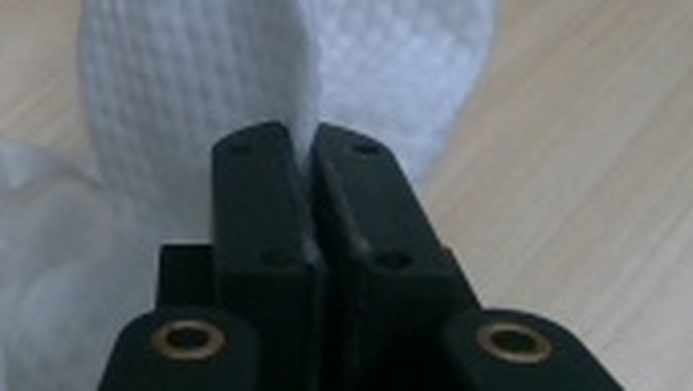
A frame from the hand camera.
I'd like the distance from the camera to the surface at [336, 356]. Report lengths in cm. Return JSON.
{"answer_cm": 8.7}
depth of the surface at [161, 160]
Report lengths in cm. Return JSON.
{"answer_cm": 15.3}
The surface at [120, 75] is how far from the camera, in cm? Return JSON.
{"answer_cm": 15.5}
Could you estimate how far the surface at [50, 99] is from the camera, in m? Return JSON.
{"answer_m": 0.229}
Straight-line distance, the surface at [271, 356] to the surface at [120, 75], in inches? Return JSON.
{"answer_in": 3.5}
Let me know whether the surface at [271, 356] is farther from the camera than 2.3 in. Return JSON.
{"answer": true}
